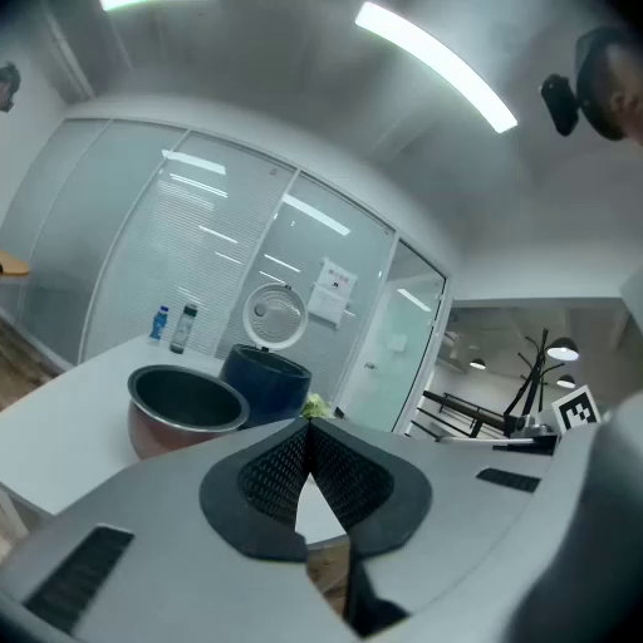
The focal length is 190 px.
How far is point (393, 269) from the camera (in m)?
1.84
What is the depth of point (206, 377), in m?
0.42
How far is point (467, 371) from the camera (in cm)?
434.4
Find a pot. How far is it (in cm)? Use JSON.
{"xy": [274, 384], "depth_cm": 47.1}
